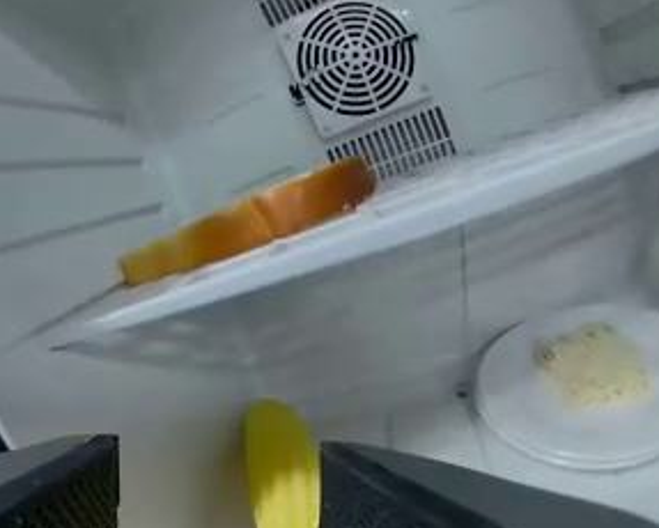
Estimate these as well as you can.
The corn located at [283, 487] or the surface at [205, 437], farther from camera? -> the surface at [205, 437]
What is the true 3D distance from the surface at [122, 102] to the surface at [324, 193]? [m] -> 0.203 m
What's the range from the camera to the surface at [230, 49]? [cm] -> 22.8 cm
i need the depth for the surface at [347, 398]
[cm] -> 27.5 cm
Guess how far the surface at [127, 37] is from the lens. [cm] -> 21.0 cm
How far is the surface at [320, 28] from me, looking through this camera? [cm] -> 21.8 cm
